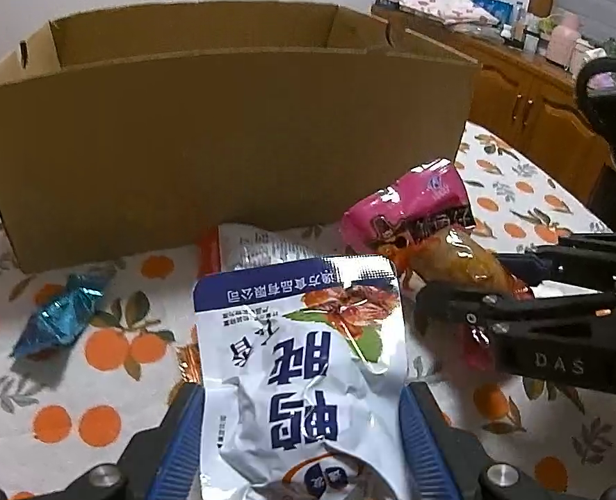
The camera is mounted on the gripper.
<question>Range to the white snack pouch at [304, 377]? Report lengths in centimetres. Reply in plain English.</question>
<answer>Approximately 11.2 centimeters.</answer>
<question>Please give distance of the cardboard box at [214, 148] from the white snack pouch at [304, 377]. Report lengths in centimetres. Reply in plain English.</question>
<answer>roughly 15.1 centimeters</answer>
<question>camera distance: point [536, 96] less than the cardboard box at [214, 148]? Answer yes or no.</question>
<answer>No.</answer>
